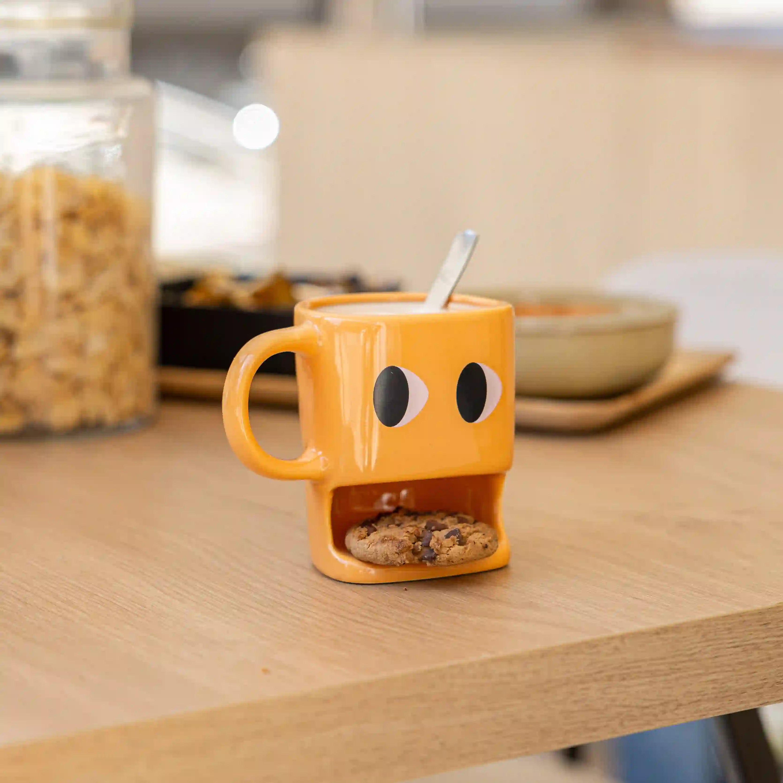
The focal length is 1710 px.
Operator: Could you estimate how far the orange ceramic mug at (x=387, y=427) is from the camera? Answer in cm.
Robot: It's roughly 71.8 centimetres from the lens.
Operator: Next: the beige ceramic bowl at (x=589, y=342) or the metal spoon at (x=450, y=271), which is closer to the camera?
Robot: The metal spoon sits closer.
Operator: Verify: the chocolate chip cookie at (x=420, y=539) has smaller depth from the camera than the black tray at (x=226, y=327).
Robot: yes
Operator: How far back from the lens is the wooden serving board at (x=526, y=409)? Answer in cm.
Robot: It's about 99.0 centimetres away.
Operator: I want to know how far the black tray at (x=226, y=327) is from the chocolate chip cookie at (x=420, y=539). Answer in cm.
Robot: Around 38.4 centimetres.
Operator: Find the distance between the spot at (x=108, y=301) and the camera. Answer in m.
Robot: It's about 0.975 metres away.
